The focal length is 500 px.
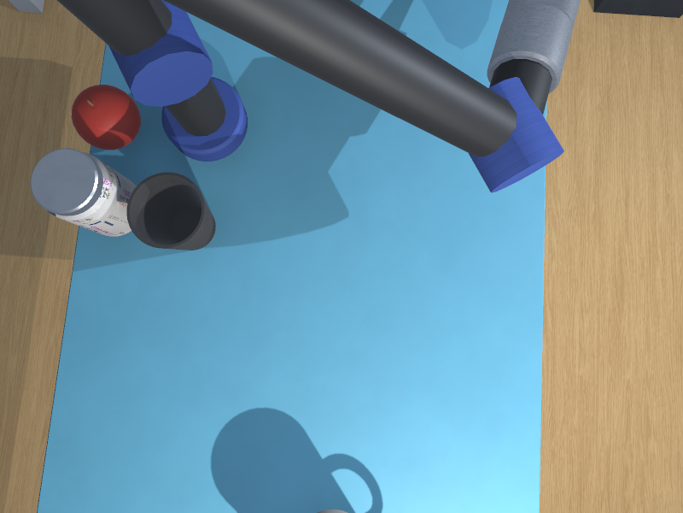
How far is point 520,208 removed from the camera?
0.621 metres

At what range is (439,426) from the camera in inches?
23.06

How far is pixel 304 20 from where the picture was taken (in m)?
0.328

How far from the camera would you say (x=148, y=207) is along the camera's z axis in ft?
1.830

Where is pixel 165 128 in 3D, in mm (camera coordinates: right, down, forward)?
(-213, -154, 601)

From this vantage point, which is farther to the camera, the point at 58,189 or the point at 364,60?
the point at 58,189

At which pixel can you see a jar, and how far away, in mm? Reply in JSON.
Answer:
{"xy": [83, 191], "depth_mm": 499}

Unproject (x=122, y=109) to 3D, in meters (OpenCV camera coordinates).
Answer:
(-0.254, -0.170, 0.578)

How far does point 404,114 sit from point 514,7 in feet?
0.720

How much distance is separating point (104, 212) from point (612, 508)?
1.577 m

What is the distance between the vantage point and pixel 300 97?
2.103ft

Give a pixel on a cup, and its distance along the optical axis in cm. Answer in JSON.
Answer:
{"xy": [170, 213], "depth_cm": 60.5}

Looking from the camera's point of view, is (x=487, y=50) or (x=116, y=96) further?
(x=487, y=50)

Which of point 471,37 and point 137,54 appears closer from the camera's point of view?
point 137,54

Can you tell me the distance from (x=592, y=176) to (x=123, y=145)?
1436mm

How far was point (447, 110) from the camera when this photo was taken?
1.355ft

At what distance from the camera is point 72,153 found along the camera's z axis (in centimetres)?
50.5

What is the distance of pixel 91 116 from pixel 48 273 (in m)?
1.165

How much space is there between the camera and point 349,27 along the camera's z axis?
0.345 m
